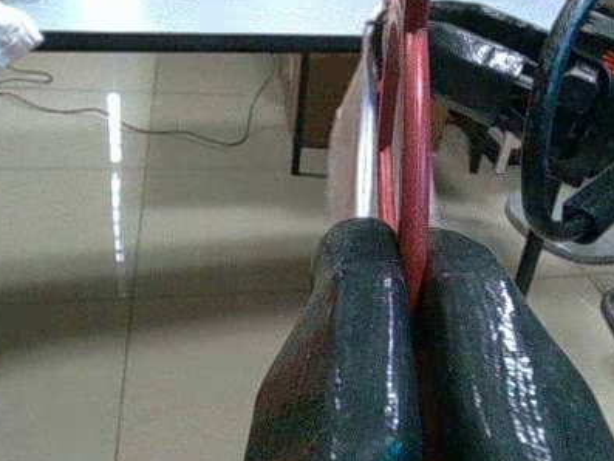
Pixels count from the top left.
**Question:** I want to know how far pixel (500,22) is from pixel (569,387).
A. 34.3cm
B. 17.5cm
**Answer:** B

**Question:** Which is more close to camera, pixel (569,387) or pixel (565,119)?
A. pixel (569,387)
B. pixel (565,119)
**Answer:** A

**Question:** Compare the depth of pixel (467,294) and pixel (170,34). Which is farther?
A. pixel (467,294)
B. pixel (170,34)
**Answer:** B

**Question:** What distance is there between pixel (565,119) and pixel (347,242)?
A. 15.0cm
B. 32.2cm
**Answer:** A

